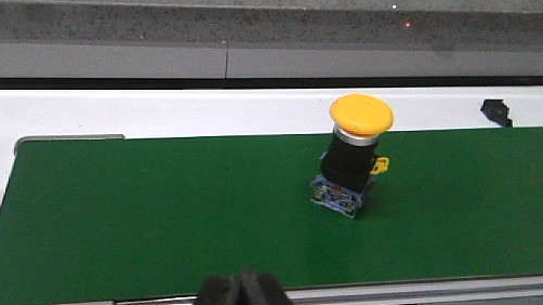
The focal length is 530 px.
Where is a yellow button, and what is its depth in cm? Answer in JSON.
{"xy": [362, 115], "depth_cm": 32.2}
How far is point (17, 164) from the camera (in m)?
0.380
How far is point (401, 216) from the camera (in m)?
0.361
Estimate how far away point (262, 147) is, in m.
0.409
